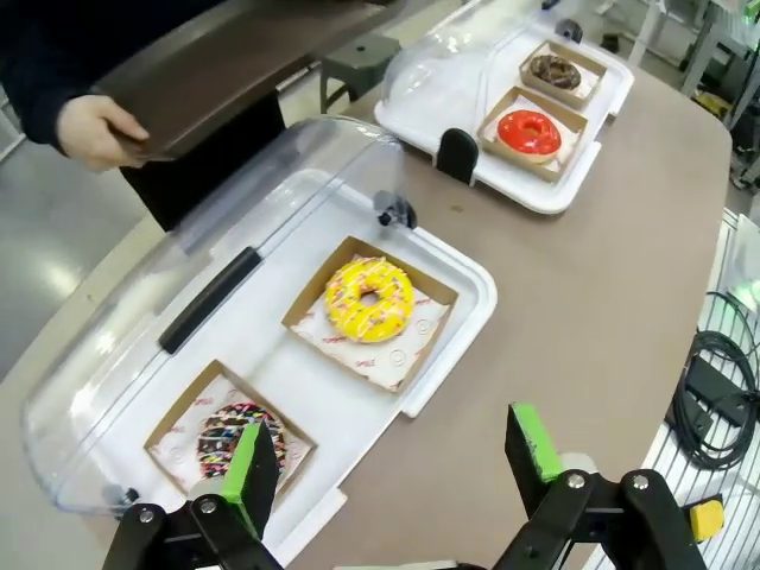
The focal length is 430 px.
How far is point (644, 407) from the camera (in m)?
0.417
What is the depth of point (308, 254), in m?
0.506
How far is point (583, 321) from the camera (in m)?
0.466
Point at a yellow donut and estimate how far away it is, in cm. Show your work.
Location: (365, 323)
Endpoints: (325, 300), (412, 300)
Apparent size = 412 - 325 = 87 px
Actual size ≈ 9.0 cm
Depth = focal length × actual size / apparent size = 430 × 9.0 / 87 = 44.5 cm
